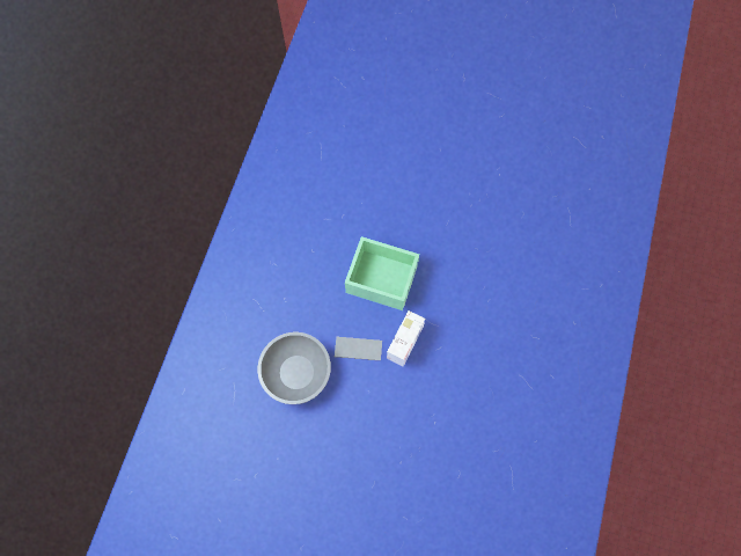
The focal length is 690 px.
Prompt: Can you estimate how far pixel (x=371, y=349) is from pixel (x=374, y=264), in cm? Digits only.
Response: 12

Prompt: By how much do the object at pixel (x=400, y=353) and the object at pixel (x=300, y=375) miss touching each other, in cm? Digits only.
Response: 7

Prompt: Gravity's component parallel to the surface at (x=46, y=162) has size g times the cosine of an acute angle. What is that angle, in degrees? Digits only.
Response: 0

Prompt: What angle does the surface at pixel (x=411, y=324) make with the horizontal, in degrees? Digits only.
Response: 0

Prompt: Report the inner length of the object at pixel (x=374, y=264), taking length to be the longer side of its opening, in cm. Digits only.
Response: 7

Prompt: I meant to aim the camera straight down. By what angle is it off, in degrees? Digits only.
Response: 19

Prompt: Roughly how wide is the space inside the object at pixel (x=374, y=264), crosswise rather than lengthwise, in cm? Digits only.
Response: 6

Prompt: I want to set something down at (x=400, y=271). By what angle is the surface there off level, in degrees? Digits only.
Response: 0

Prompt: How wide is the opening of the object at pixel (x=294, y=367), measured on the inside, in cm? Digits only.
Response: 8

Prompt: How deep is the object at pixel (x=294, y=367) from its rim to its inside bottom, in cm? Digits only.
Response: 3

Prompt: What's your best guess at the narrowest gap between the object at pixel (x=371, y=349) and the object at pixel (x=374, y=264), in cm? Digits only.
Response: 5

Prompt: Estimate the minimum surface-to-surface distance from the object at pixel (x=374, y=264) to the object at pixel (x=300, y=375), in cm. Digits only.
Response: 8

